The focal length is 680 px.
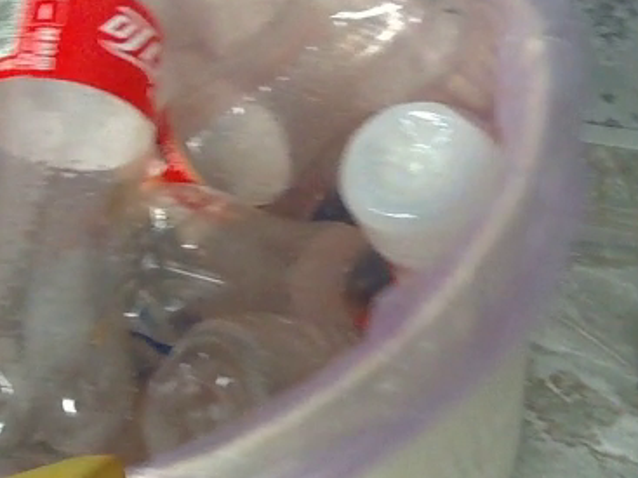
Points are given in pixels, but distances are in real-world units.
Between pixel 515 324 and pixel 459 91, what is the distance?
0.09 m

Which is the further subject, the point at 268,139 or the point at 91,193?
the point at 268,139

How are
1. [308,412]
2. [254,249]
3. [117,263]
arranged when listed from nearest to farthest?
[308,412], [117,263], [254,249]

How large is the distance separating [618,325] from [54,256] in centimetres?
36.8

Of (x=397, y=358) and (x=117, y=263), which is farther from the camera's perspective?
(x=117, y=263)

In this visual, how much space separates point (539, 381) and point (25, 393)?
339mm

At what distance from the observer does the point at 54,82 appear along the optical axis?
0.23m

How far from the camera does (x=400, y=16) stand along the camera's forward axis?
0.24 m

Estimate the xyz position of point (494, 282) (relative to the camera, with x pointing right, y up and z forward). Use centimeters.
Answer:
(4.4, -1.1, 16.6)

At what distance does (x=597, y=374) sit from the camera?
0.43m

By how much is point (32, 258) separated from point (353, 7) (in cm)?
14.4

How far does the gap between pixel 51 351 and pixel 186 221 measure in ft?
0.24

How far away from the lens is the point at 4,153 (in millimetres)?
231

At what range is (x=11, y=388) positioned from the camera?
0.20 metres

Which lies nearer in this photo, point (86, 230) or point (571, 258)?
point (86, 230)

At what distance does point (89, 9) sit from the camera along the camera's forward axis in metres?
0.24

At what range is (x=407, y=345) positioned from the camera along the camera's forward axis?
0.512 feet

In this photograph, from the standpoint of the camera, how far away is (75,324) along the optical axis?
0.22 metres

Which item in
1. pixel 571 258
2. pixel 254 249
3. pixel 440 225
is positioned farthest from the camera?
pixel 571 258

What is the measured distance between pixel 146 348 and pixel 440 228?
0.11m

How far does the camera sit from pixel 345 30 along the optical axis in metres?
0.26

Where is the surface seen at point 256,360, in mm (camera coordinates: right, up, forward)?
(-20, -40, 226)

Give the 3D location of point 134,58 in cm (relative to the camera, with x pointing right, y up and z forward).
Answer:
(-6.5, 6.4, 24.7)
